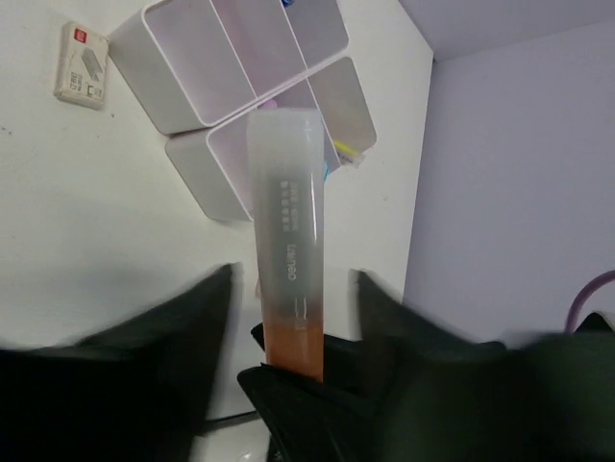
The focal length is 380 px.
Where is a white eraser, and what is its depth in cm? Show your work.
Pixel: (84, 48)
Endpoints: (78, 103), (87, 28)
Size in pixels = √((87 − 78)² + (103 − 28)²) = 76 px
Real size ≈ 5.7 cm
Distance from the camera = focal length × real size / size in pixels = 380 × 5.7 / 76 = 28.5 cm
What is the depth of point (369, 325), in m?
0.093
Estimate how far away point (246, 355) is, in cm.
44.5
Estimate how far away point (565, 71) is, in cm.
68.6
